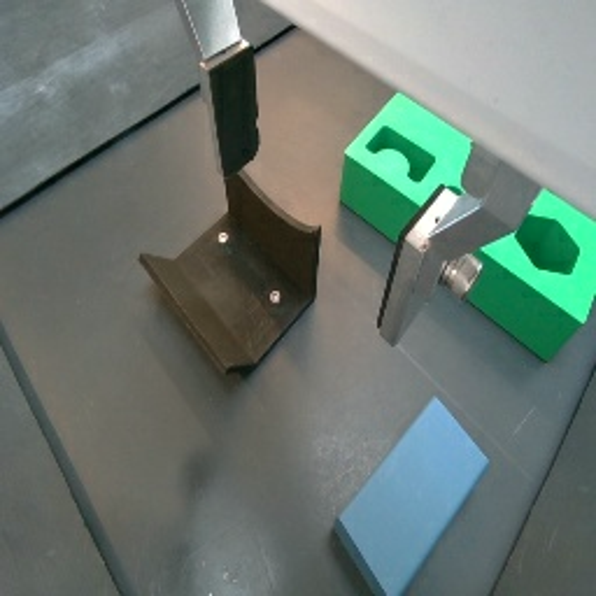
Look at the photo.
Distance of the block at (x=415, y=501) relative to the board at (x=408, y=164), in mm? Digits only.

256

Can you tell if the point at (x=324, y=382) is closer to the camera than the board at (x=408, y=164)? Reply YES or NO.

YES.

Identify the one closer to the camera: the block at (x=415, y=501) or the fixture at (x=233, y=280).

block

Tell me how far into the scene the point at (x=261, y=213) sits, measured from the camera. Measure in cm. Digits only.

32.8

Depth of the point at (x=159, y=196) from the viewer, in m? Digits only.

0.401

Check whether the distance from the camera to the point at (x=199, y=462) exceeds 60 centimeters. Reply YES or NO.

NO.

